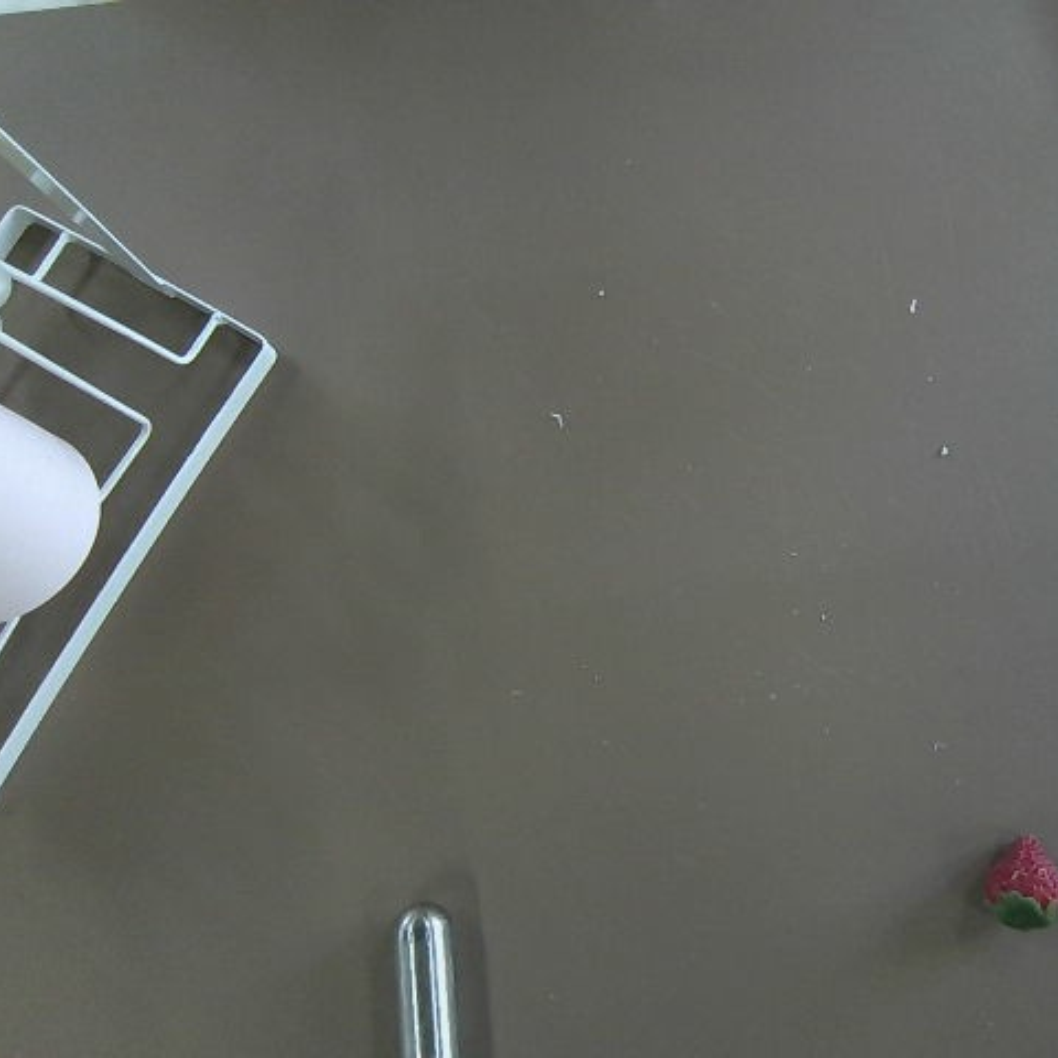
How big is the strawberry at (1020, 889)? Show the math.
Real size ≈ 3.2 cm
Endpoints: (992, 909), (1056, 866)
Apparent size = √((1056 − 992)² + (909 − 866)²) = 77 px
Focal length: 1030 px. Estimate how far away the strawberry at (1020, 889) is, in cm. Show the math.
Distance = focal length × real size ÷ apparent size = 1030 × 3.2 ÷ 77 = 42.8 cm
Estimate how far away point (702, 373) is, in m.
0.47
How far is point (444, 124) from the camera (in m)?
0.48
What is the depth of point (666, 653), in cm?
44.7
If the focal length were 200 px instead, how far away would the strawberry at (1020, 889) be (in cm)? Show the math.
Distance = focal length × real size ÷ apparent size = 200 × 3.2 ÷ 77 = 8.3 cm
